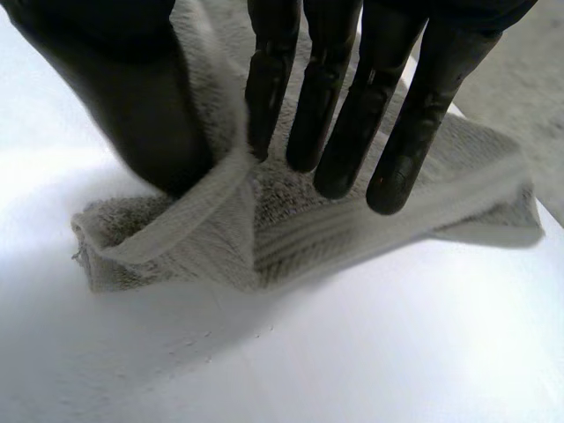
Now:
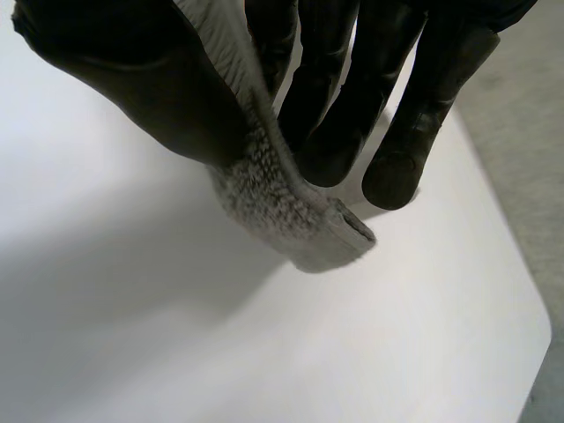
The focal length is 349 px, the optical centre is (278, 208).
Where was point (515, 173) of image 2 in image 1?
out of view
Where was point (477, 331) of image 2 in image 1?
out of view
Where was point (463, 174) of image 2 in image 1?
[555, 245]
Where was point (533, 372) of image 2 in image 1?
out of view
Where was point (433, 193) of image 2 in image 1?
[533, 280]
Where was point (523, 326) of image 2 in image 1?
out of view
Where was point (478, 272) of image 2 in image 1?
out of view
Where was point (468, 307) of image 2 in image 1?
out of view
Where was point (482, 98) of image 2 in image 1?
[546, 150]
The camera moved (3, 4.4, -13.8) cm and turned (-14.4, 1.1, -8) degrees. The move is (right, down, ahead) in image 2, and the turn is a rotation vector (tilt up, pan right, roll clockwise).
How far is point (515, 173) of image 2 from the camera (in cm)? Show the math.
Match in image 1: out of view, so can't triangulate
Depth ≈ 59.6 cm
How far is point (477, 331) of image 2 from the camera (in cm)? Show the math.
Match in image 1: out of view, so can't triangulate
Depth ≈ 49.2 cm
